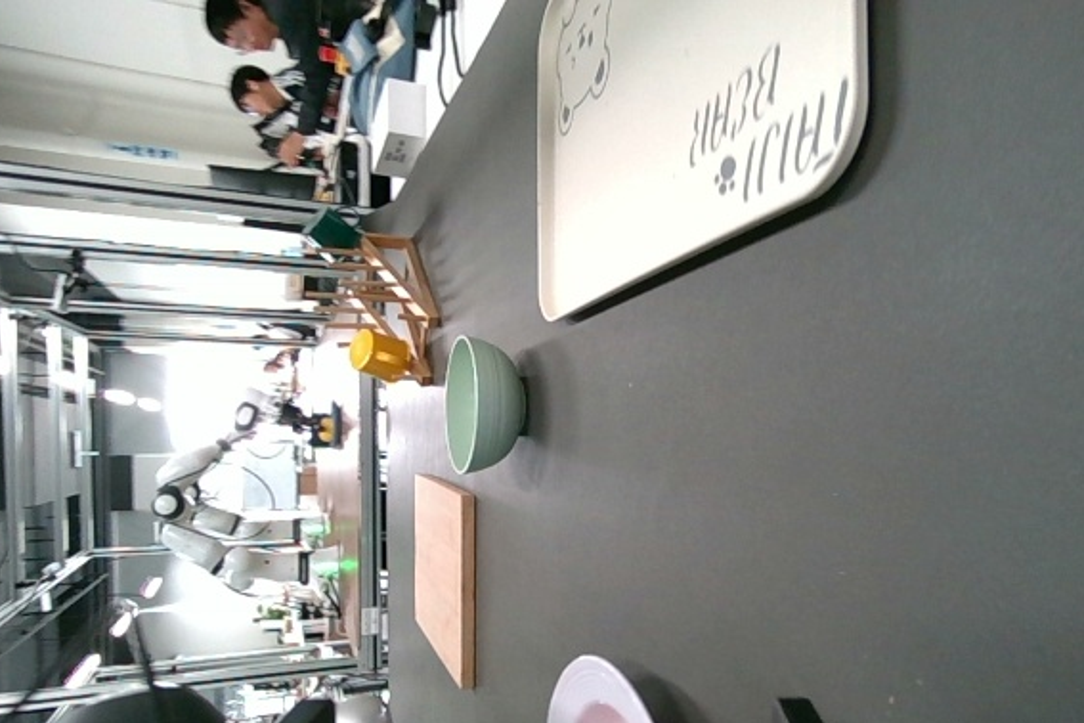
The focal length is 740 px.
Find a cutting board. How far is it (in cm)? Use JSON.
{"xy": [444, 507], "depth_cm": 98.3}
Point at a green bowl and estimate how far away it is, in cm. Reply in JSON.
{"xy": [488, 406], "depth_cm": 65.7}
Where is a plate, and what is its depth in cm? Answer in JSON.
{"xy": [603, 722], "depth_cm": 49.0}
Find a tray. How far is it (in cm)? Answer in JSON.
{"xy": [694, 119], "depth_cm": 41.6}
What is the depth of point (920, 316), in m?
0.276
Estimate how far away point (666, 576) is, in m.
0.456
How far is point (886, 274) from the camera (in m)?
0.290
